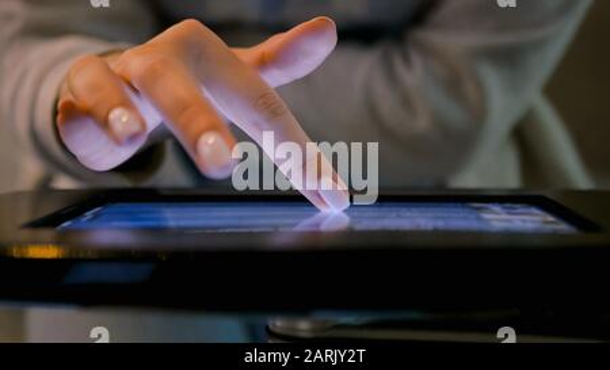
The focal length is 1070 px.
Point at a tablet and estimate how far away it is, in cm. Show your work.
Position in the image: (313, 220)
Opposite edges: (29, 224), (594, 228)
Span in the image = √((594 − 29)² + (228 − 224)²) = 565 px
Real span ≈ 21.0 cm
Distance = focal length × real span ÷ span in the image = 1070 × 21.0 ÷ 565 = 39.8 cm
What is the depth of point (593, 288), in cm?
33.6
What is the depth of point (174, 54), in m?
0.405
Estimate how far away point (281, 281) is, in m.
0.332
